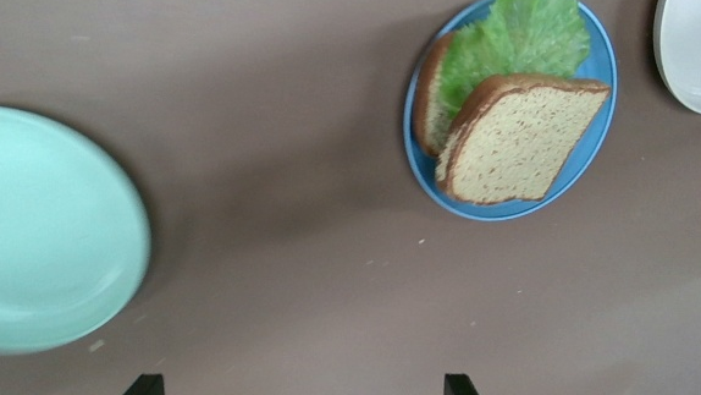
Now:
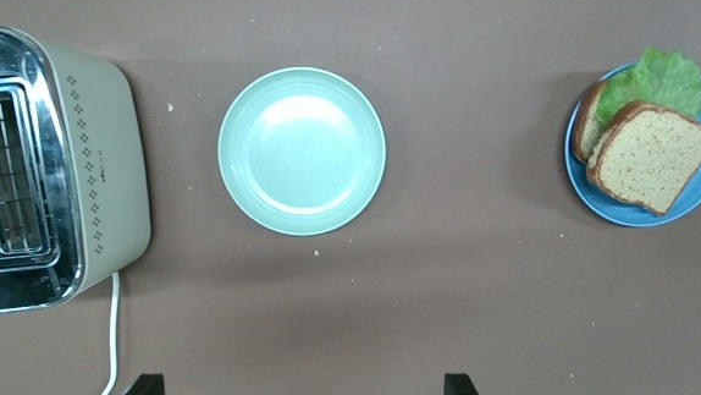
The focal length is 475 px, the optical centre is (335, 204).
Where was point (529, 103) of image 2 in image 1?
[347, 80]
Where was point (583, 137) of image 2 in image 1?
[427, 127]
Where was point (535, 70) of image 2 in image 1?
[347, 28]
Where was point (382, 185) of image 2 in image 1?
[160, 245]
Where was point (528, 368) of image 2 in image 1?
[405, 385]
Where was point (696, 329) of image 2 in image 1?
[582, 297]
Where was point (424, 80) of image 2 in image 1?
[175, 77]
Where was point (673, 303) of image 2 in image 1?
[557, 279]
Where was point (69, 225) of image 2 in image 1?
out of view
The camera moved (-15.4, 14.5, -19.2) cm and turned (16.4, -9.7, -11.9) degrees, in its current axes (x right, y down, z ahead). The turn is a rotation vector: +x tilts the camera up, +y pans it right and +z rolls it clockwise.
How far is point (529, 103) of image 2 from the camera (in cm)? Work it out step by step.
In image 1: (347, 80)
Lens distortion: small
Without the rotation = (347, 80) rotated by (-16.4, 9.7, 11.9) degrees = (438, 230)
Shift in y = 230 - 103 = 127 px
Pixels from centre = 230 - 204 = 26 px
Depth = (focal length * move down - pixels from centre * move ahead) / shift = (475 * 14.5 - 26 * (-19.2)) / 127 = (6887.5 - (-499.2)) / 127 = 7386.7 / 127 = 58.2 cm
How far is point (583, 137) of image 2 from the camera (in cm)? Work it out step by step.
In image 1: (427, 127)
Lens distortion: small
Without the rotation = (427, 127) rotated by (-16.4, 9.7, 11.9) degrees = (515, 293)
Shift in y = 293 - 137 = 156 px
Pixels from centre = 293 - 204 = 89 px
Depth = (focal length * move down - pixels from centre * move ahead) / shift = (475 * 14.5 - 89 * (-19.2)) / 156 = (6887.5 - (-1708.8)) / 156 = 8596.3 / 156 = 55.1 cm
